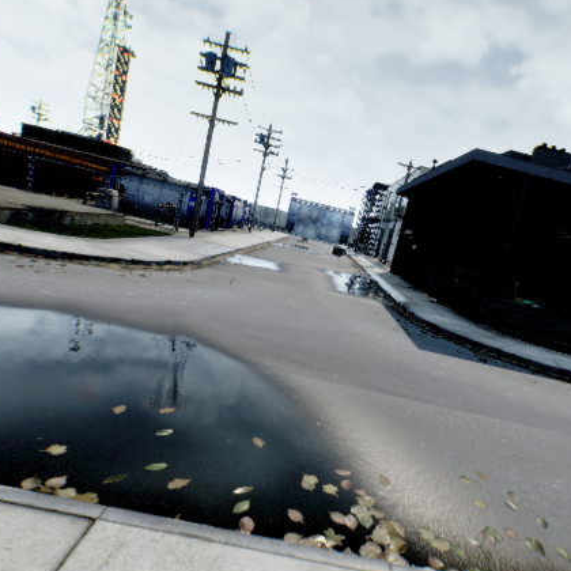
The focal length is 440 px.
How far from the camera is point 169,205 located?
2697 cm

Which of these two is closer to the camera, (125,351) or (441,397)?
(125,351)

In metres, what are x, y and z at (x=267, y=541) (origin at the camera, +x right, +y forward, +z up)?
(-0.11, 2.76, -1.67)

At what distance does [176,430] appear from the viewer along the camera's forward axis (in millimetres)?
4324

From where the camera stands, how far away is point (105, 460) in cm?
365

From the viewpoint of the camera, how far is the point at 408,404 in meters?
6.27

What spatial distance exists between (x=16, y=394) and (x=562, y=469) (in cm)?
624

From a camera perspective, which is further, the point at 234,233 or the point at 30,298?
the point at 234,233

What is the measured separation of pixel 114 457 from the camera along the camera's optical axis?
12.2ft

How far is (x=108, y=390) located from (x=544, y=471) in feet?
17.1

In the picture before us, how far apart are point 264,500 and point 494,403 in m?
5.30

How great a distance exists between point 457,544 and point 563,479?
2.45 meters

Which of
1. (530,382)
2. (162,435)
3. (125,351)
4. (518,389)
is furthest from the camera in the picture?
(530,382)

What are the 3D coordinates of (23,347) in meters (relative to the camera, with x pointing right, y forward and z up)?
(-3.16, 5.62, -0.78)

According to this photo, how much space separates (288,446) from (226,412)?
2.89ft

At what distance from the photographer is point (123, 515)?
2.78 meters

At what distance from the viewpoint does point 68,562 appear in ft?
7.82

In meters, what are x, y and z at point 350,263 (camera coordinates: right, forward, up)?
(5.51, 36.00, 1.78)

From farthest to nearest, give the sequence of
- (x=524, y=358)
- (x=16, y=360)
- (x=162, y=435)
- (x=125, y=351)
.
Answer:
(x=524, y=358)
(x=125, y=351)
(x=16, y=360)
(x=162, y=435)

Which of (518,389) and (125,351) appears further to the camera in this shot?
(518,389)

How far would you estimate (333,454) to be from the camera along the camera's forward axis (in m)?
4.40

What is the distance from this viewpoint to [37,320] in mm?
6693

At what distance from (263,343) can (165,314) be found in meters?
1.98
